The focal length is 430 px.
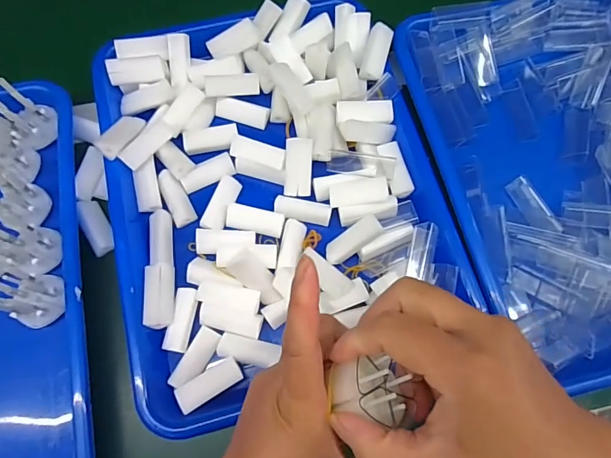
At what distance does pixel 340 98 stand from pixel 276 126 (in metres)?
0.06

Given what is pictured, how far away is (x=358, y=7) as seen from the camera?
38.9 cm

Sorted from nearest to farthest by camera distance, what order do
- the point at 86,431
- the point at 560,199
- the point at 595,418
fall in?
the point at 595,418
the point at 86,431
the point at 560,199

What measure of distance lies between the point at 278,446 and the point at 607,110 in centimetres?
37.4

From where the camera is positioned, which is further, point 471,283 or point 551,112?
point 551,112

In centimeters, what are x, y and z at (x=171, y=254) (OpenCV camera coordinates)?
(-10.5, 2.0, 33.3)

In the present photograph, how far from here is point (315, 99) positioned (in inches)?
14.38

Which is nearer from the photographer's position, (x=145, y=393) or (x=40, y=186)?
(x=145, y=393)

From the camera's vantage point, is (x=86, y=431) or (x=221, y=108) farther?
(x=221, y=108)

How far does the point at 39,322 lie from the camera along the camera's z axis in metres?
0.32

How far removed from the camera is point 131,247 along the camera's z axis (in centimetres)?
32.1

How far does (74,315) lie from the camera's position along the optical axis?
298 mm

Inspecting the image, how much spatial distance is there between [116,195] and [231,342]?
0.14 metres

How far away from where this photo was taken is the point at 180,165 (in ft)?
1.12

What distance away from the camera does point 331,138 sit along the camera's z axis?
0.35 metres

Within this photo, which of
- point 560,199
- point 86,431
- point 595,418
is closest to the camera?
point 595,418

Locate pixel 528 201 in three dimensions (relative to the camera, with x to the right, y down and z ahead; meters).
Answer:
(0.183, -0.023, 0.352)

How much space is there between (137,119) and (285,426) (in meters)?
0.27

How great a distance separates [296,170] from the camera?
1.121 feet

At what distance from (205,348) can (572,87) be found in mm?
382

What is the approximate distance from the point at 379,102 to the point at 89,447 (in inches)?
12.88

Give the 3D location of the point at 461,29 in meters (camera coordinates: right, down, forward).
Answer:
(0.138, -0.177, 0.382)

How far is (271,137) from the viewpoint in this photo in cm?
38.0
